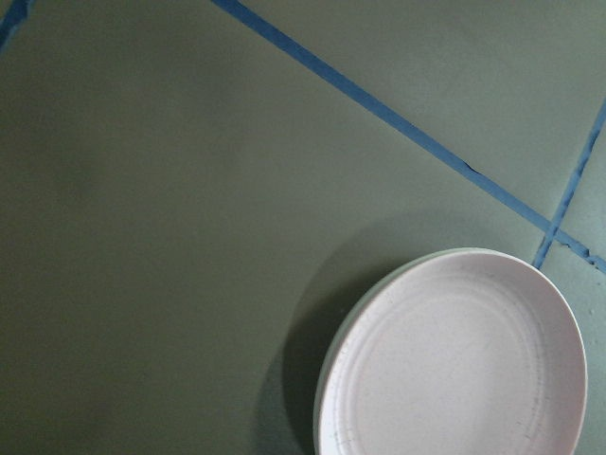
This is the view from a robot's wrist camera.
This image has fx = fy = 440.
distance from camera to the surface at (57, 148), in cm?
That's 24.8cm.
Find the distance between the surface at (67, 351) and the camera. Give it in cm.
Close to 25.2cm.
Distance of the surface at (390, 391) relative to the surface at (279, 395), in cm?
Around 7.8cm.
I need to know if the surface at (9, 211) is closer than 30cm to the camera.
yep
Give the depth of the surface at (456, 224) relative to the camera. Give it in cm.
I'd say 32.7cm.
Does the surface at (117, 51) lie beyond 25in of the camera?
nope
